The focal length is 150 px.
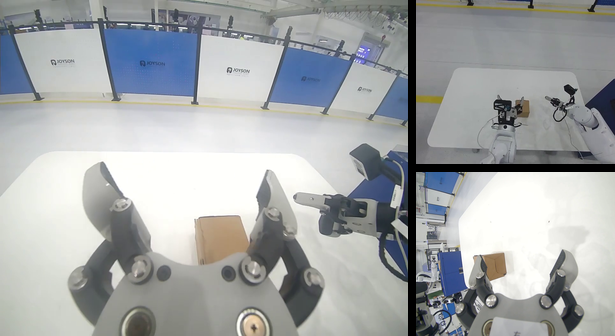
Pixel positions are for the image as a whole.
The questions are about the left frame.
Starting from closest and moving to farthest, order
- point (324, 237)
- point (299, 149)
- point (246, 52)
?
point (324, 237) → point (299, 149) → point (246, 52)

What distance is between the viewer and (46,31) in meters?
2.09

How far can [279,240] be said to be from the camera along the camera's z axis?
0.07 metres

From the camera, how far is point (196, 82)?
2.81 metres

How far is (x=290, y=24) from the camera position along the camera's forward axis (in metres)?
3.64

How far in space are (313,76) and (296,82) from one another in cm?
32.7

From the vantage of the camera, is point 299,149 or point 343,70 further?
point 343,70

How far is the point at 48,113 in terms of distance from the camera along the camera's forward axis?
238.2 cm

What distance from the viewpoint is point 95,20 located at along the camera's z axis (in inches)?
87.86

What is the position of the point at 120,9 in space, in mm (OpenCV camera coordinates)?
(-1773, -3628, 3194)

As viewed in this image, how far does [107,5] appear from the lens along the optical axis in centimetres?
312.8

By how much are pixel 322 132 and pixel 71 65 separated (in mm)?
4495

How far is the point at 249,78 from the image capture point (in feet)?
9.11

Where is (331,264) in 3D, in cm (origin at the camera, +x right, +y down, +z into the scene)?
(29.3, 21.4, 31.3)

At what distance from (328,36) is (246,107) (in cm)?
316.2

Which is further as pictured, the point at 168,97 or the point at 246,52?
the point at 168,97

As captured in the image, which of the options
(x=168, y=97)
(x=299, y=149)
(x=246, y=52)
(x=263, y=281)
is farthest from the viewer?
(x=168, y=97)

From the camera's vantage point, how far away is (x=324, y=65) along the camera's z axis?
257.4 centimetres

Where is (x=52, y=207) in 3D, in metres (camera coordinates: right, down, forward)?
(-0.368, 0.100, 0.362)

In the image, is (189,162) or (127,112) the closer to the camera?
(189,162)

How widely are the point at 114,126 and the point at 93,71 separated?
1.33 meters

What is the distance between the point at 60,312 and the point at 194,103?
322.2 cm

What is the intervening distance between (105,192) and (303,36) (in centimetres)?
581.8
